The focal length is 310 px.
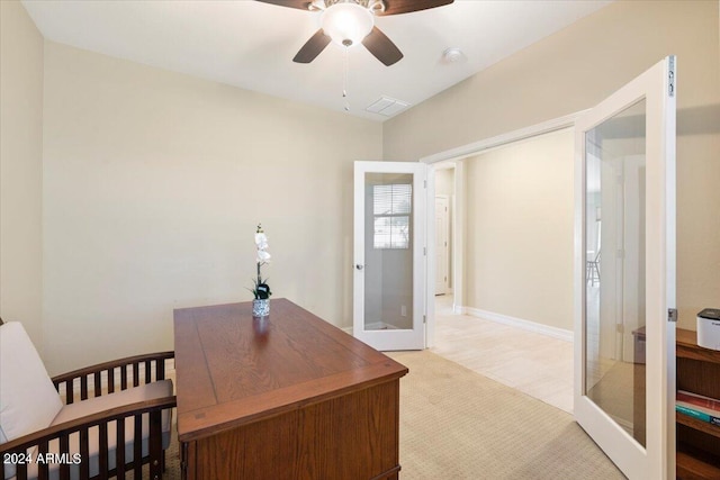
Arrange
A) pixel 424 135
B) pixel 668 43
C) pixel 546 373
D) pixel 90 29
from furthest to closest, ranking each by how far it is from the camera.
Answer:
pixel 424 135 → pixel 546 373 → pixel 90 29 → pixel 668 43

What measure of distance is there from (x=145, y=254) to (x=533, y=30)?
3.68 meters

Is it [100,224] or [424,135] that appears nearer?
[100,224]

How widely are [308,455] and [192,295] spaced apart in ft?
8.09

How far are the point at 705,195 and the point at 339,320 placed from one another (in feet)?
10.8

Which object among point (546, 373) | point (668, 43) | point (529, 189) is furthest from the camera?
point (529, 189)

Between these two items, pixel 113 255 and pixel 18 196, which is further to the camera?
pixel 113 255

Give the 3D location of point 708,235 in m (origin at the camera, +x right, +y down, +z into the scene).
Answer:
(1.83, -0.02, 1.64)

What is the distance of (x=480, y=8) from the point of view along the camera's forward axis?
2.07 m

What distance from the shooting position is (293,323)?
1853 mm

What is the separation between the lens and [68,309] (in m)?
2.53

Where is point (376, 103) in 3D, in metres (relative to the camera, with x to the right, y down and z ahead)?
(0.19, -1.58, 3.60)

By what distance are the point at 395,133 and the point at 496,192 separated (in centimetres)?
194

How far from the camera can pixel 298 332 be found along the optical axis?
1.69 metres

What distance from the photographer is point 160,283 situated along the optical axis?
288 centimetres

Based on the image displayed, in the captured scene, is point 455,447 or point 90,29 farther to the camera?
point 90,29

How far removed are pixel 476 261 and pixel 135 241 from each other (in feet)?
15.0

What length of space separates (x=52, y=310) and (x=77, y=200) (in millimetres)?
899

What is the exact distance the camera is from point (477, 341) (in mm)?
3852

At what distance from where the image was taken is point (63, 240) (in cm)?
250

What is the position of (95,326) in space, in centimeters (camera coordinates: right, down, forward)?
(-223, 73, 262)

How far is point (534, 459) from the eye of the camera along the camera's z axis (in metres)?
1.81

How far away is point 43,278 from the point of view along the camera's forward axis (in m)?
2.44
